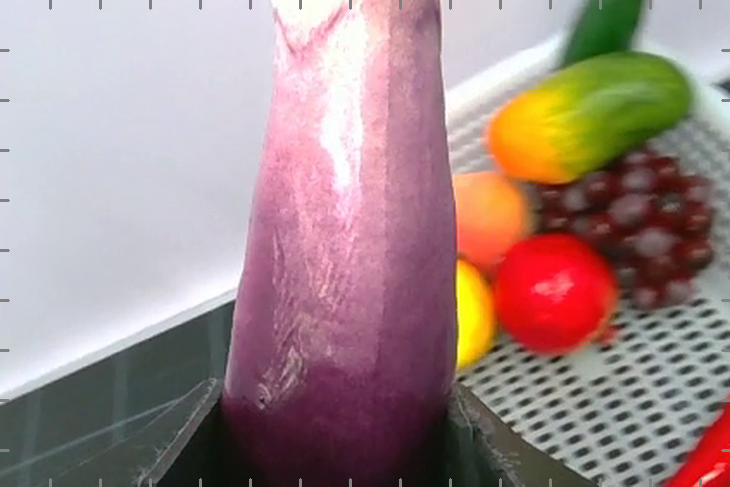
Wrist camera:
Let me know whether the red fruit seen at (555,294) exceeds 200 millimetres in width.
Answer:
No.
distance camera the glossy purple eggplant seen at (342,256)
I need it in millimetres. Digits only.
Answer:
107
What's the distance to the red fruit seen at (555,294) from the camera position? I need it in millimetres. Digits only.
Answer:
399
